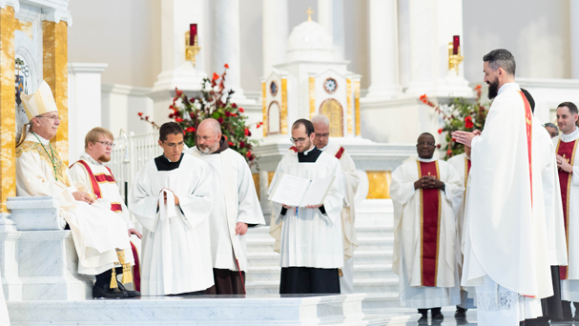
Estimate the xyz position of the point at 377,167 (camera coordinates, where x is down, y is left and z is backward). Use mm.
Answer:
(54, -1113, -12855)

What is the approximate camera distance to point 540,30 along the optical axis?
18.2m

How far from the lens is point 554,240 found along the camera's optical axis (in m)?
6.20

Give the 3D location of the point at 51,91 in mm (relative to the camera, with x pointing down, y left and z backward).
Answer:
(-524, 1758, -7361)

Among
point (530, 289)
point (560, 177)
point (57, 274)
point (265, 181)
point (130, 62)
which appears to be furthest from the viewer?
point (130, 62)

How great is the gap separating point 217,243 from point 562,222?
2590 millimetres

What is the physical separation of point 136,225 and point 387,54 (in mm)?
6696

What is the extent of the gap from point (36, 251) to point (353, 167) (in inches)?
134

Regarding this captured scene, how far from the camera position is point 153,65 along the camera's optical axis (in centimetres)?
1627

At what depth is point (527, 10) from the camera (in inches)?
718

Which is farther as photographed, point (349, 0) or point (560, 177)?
point (349, 0)

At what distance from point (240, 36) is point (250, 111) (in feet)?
9.01

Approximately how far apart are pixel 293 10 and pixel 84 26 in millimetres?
3657

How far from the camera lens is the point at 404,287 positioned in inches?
346

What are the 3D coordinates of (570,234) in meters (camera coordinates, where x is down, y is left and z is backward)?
(0.56, -2.23, -8.10)

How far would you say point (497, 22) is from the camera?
18218 mm

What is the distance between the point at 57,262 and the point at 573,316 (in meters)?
4.07

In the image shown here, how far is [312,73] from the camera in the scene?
1276 centimetres

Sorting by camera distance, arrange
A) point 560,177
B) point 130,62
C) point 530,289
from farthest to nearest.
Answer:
point 130,62 > point 560,177 > point 530,289

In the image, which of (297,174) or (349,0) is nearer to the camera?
(297,174)

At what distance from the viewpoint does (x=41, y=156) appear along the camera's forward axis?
7300 millimetres

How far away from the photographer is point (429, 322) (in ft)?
27.3

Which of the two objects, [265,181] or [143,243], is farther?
[265,181]
